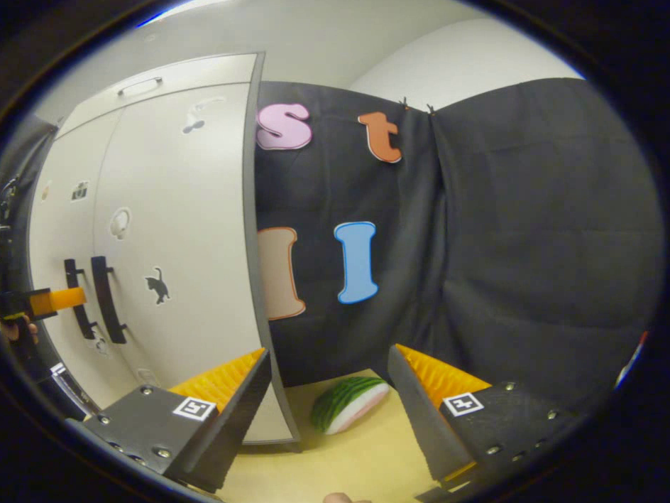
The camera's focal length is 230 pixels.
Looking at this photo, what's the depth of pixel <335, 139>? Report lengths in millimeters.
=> 713 millimeters
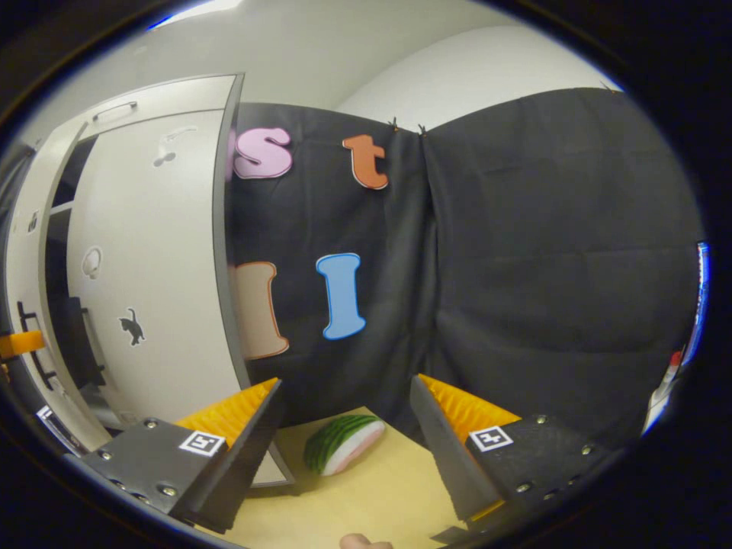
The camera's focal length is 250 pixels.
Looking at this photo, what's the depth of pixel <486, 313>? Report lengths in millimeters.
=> 776 millimeters
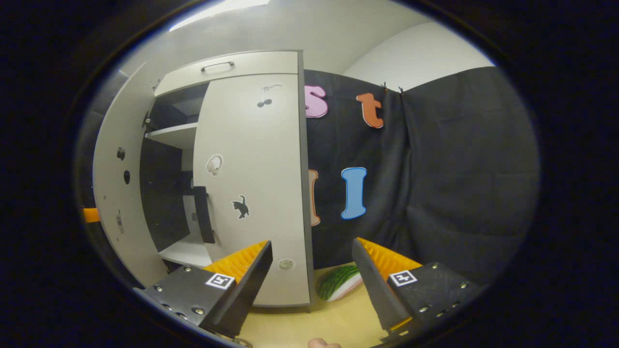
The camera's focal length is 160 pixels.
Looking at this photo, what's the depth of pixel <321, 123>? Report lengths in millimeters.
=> 723 millimeters
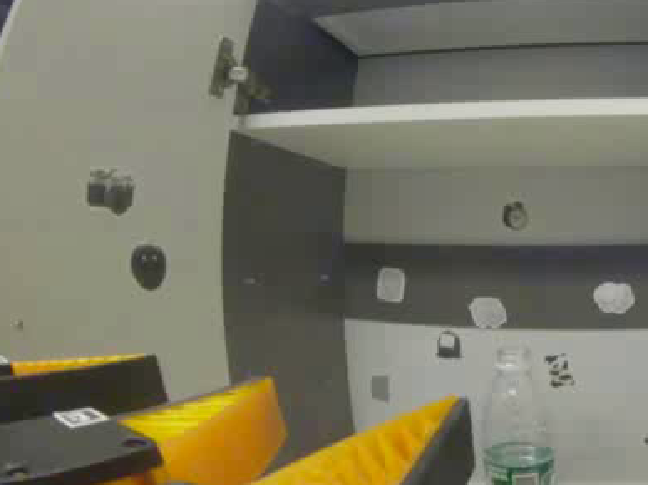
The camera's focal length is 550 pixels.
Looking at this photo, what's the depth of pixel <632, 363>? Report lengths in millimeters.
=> 569 millimeters
